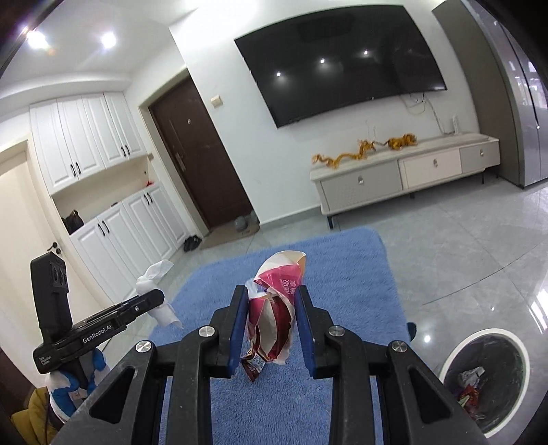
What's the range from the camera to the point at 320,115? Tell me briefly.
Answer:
Depth: 136cm.
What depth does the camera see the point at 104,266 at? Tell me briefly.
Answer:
Roughly 135cm.
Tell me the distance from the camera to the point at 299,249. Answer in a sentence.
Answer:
The camera is 54cm from the point at 299,249.
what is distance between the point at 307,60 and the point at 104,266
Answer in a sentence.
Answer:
It comes to 226cm.
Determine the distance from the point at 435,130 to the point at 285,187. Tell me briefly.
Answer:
145cm
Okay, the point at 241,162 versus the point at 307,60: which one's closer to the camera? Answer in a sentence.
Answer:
I'd say the point at 307,60.
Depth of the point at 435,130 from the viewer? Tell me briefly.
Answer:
118cm.
